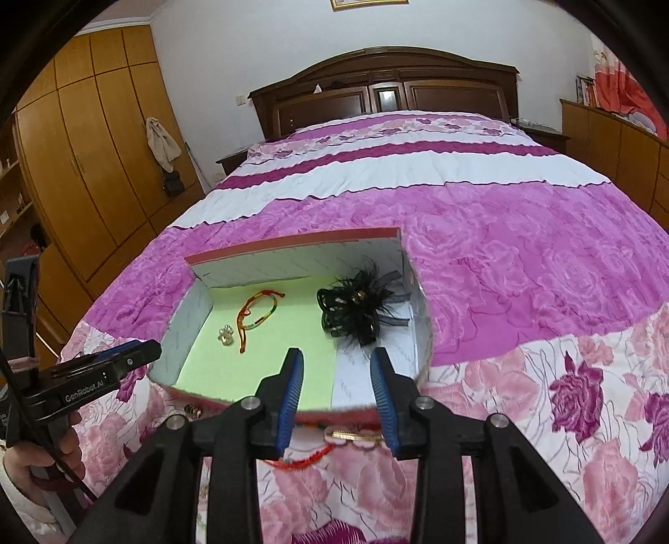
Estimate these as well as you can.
Operator: For the spot at 522,140 and the spot at 159,128, which is farther from the camera?
Robot: spot at 159,128
Operator: How far off is the spot at 340,70 from whoever took this picture? Give it in mm. A rough figure will do. Leave out the unit.
Robot: 1328
Operator: I want the depth gap: how far behind the spot at 304,303 is the spot at 403,109? Give it in mm. A rough figure will do. Leave out the unit.
Robot: 1078
Operator: What is the Euclidean distance between the spot at 522,140 and the spot at 340,70? Give it in mm. A rough figure will do. Leave out the unit.
Robot: 1329
Operator: What's the depth of the spot at 368,361 in this frame? Give it in mm. A rough figure will do. Leave out the unit.
Robot: 229
